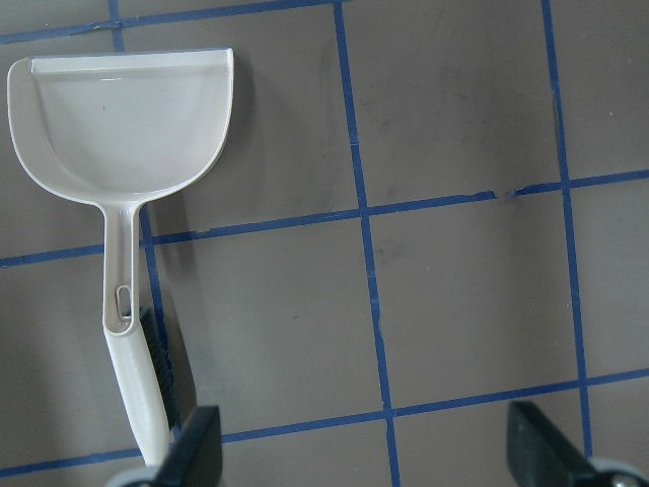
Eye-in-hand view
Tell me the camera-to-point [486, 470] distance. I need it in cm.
56.2 cm
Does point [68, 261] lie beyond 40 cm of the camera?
yep
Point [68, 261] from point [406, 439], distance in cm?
43.8 cm
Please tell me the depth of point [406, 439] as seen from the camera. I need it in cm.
55.5 cm
